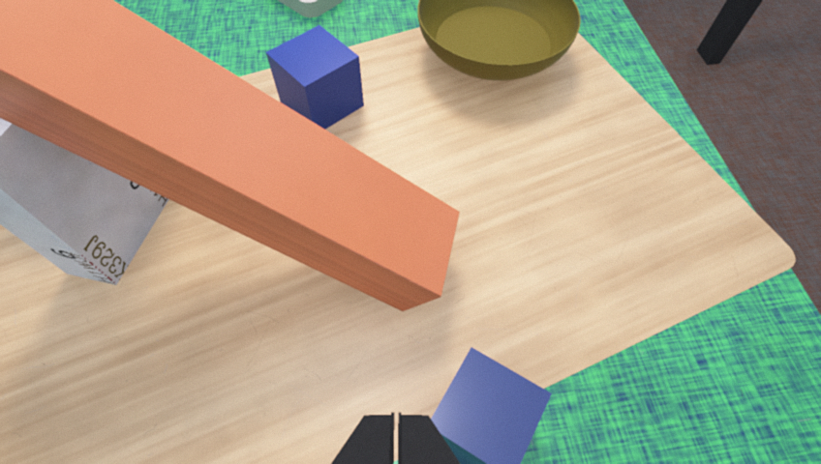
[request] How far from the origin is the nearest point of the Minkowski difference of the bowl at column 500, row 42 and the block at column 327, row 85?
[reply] 60 millimeters.
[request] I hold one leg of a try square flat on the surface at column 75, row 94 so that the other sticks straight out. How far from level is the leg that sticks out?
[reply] 57°.
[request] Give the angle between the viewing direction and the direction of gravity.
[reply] 32°.
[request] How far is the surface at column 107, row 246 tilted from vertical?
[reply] 0°.
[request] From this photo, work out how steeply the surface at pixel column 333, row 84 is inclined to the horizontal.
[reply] 90°.
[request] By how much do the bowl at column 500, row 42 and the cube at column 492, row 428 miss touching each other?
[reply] 208 millimeters.
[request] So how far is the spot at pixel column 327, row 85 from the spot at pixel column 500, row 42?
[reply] 157 millimeters.
